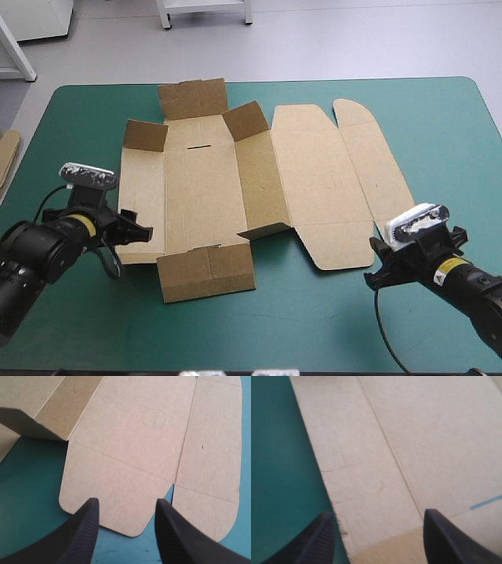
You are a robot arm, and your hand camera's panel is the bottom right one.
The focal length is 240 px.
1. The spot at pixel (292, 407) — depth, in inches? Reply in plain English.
Looking through the camera, the spot at pixel (292, 407) is about 14.2 in away.
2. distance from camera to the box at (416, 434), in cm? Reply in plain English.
In this image, the depth of the box at (416, 434) is roughly 32.5 cm.
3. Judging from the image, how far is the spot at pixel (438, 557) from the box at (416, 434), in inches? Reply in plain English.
The segment joining the spot at pixel (438, 557) and the box at (416, 434) has a length of 9.7 in.
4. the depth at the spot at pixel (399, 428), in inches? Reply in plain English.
The spot at pixel (399, 428) has a depth from the camera of 13.0 in.
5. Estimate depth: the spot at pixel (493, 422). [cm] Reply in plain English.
In camera coordinates, the spot at pixel (493, 422) has a depth of 31.9 cm.
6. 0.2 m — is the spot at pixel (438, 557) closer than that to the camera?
Yes
